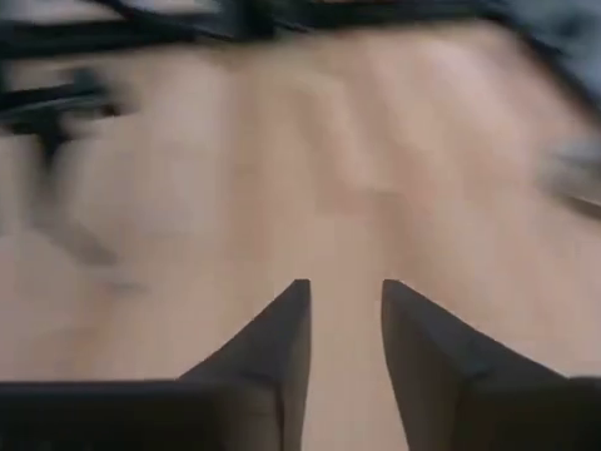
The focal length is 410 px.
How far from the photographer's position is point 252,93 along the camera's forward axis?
473 millimetres

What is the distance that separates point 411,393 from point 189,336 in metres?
0.249

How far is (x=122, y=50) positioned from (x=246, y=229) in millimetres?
337

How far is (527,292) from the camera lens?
1.049 ft

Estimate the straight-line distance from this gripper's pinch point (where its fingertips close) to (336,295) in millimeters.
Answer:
216

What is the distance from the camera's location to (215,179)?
39.5 cm

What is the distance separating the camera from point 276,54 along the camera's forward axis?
0.519 meters

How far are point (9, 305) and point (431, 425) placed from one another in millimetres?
354

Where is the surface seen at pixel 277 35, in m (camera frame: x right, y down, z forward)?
(-0.031, -0.254, 0.544)

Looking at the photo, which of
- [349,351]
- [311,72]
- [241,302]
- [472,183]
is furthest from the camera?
[311,72]

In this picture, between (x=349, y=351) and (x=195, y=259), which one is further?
(x=195, y=259)

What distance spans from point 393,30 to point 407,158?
0.245 metres

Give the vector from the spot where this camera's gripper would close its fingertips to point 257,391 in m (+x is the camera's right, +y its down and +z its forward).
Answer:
(-0.018, -0.002, -0.068)

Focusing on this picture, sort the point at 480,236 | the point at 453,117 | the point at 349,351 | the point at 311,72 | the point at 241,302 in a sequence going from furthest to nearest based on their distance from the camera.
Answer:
the point at 311,72, the point at 453,117, the point at 480,236, the point at 241,302, the point at 349,351

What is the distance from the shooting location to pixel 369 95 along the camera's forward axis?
468mm

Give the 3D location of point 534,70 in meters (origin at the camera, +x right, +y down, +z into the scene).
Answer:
(0.290, -0.192, 0.493)

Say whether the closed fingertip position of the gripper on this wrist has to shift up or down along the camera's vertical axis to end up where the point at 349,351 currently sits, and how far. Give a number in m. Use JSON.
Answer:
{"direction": "down", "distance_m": 0.073}

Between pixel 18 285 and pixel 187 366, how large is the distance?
16.2 cm

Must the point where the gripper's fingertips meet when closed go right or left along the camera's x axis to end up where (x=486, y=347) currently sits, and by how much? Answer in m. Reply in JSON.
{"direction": "right", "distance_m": 0.018}

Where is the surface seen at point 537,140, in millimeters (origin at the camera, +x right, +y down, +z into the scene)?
(251, -89, 420)

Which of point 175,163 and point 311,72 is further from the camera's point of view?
point 311,72

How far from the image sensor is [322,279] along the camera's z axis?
1.081ft

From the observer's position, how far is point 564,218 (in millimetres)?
361

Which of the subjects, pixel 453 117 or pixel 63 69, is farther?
pixel 63 69

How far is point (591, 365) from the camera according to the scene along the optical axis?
0.285m

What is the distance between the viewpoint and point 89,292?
0.326 m

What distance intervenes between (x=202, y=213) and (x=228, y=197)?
2.9 centimetres
